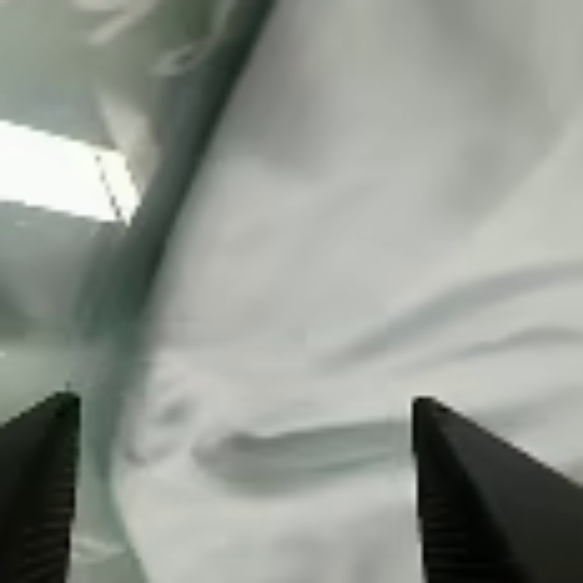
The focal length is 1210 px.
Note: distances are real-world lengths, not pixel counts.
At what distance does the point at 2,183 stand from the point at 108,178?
0.60 inches

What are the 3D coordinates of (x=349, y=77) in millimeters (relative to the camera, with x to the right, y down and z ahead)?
(8, -30, 171)

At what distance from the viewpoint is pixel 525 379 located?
29.0 centimetres

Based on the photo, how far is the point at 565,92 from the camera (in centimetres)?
20.7

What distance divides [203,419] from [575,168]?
84mm

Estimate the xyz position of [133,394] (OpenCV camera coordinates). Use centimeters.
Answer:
(-2.6, 1.7, 19.9)

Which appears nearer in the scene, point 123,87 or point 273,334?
point 123,87

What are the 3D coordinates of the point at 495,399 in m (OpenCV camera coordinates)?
(0.048, 0.026, 0.290)

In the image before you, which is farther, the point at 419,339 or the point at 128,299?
the point at 419,339

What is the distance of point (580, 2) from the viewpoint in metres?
0.19

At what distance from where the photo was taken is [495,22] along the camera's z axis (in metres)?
0.18

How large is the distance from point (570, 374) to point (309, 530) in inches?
3.04

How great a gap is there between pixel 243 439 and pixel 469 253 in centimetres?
5.6

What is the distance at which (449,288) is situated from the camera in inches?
9.25

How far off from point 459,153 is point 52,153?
0.08m

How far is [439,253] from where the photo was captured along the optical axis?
223 millimetres

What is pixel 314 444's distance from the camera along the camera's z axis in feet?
0.82

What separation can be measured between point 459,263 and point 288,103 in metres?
0.07

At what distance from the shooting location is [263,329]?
0.679ft

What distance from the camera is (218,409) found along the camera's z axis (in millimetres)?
218

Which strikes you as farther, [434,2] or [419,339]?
[419,339]
